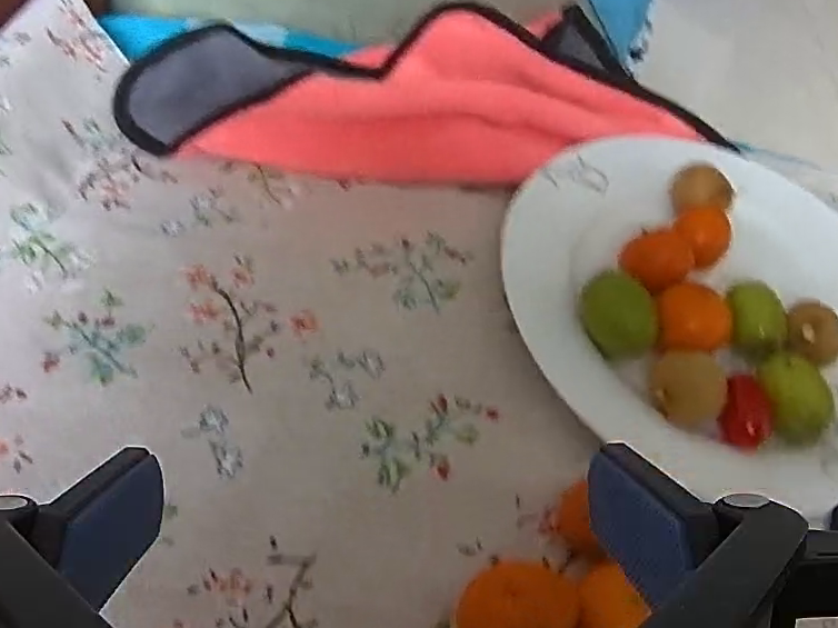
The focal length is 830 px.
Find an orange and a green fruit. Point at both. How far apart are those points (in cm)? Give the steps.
Orange: pixel (694, 317), depth ~ 29.9 cm
Green fruit: pixel (619, 317), depth ~ 29.7 cm
Gap in the image plane ~ 3.1 cm
Depth gap = 29.9 - 29.7 = 0.2 cm
Straight-line distance = sqrt(gap in the image plane**2 + depth gap**2) = sqrt(3.1**2 + 0.2**2) = 3.1 cm
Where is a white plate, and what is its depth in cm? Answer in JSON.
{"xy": [595, 197], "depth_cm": 36.5}
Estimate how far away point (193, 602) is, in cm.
22.3
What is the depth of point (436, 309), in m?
0.323
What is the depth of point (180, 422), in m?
0.266
